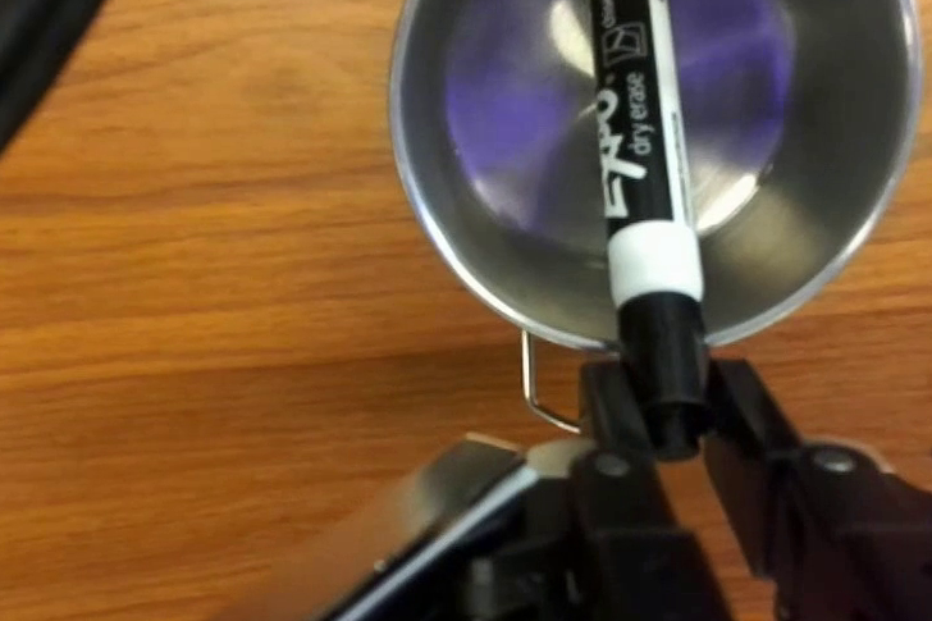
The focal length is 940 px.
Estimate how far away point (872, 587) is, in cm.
9.5
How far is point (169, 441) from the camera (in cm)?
27.0
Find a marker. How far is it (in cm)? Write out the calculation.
Location: (656, 275)
Edges: (603, 198), (689, 189)
Size in the image = √((689 - 603)² + (198 - 189)²) = 86 px
Actual size ≈ 1.6 cm
Depth = focal length × actual size / size in the image = 940 × 1.6 / 86 = 17.5 cm
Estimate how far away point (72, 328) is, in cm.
26.2
